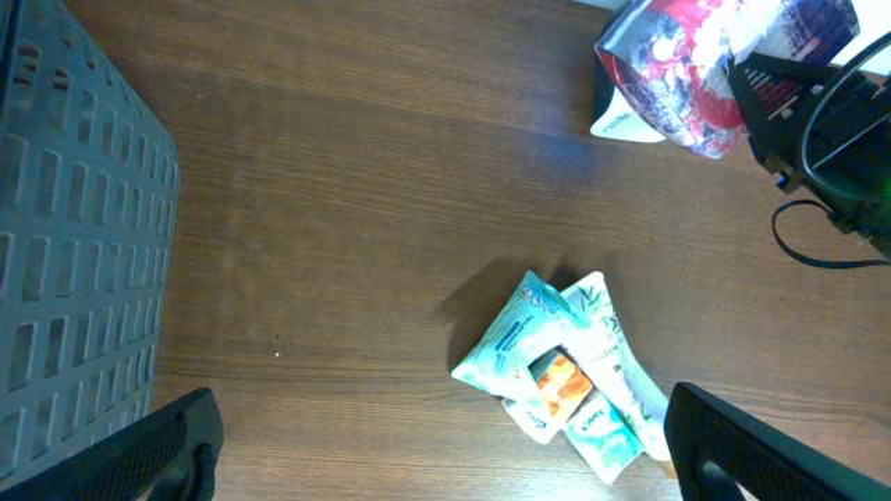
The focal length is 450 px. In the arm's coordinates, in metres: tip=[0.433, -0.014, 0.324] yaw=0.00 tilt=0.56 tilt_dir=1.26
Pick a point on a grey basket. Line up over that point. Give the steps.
Grey basket: at (88, 150)
Where the gripper would land: (377, 313)
Error right in the picture ≈ -0.152 m
Error up in the picture ≈ 0.090 m
Picture right, in the arm's axes = (cos(yaw), sin(yaw)) = (cos(0.00), sin(0.00)) = (1.000, 0.000)
Picture up, in the arm's axes = (-sin(yaw), cos(yaw)) = (0.000, 1.000)
Move = error right * picture right + error up * picture up = -0.152 * (1.000, 0.000) + 0.090 * (0.000, 1.000) = (-0.152, 0.090) m
Goal = tip + move = (0.433, -0.014) + (-0.152, 0.090) = (0.281, 0.076) m
Length of the move = sqrt((-0.152)^2 + 0.090^2) = 0.177 m
Lined up before moving (within 0.02 m)? 0.177 >= 0.02, so no
